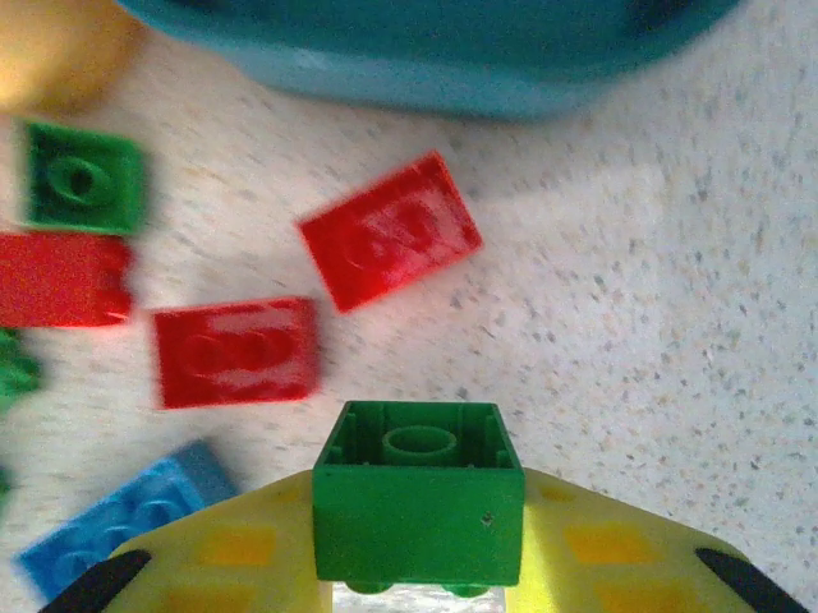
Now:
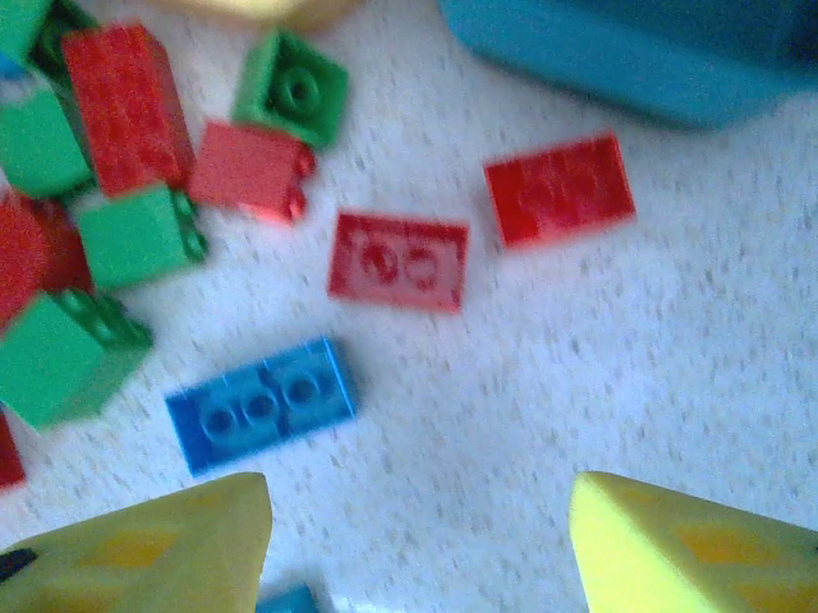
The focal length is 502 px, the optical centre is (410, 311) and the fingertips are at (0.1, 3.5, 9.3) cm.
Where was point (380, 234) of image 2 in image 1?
[204, 327]
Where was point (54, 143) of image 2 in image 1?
out of view
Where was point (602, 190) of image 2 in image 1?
[443, 218]
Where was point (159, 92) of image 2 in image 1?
out of view
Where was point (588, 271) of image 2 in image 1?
[460, 304]
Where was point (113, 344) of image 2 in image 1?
out of view
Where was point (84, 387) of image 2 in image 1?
out of view
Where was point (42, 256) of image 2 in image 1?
out of view
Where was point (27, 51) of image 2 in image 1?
out of view
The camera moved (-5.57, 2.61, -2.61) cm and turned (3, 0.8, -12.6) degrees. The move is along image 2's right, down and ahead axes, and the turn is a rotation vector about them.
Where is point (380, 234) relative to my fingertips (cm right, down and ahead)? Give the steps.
Same point in image 1: (204, 327)
Lens distortion: small
With the camera's turn undone = (204, 327) rotated by (-3, -0.8, 12.6) degrees = (194, 307)
Disparity in x = 194 − 380 = -186 px
Pixels from centre = 194 − 410 = -216 px
Depth = (focal length × move right − pixels from centre × move ahead) ÷ disparity = (502 × (-5.57) − (-216) × (-2.61)) ÷ (-186) = (-2796.14 − 563.76) ÷ (-186) = -3359.9 ÷ (-186) = 18.1 cm
Right of the camera = (x − centre x) × depth ÷ focal length = (380 − 410) × 18.1 ÷ 502 = -1.1 cm
Down from the camera = (y − centre y) × depth ÷ focal length = (234 − 311) × 18.1 ÷ 502 = -2.8 cm
From the fingertips = (right, down, depth) − fingertips = (-1.1, -2.8, 18.1) − (0.1, 3.5, 9.3) = (-1.2, -6.3, 8.8) cm
Between the fingers? no
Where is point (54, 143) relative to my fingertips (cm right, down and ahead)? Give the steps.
Same point in image 1: out of view, so can't triangulate
Depth ≈ 19.2 cm
Right of the camera ≈ -13.8 cm
Down from the camera ≈ -6.5 cm
From the fingertips = (right, down, depth) − fingertips = (-13.8, -6.5, 19.2) − (0.1, 3.5, 9.3) = (-13.9, -10.0, 9.9) cm
Between the fingers? no
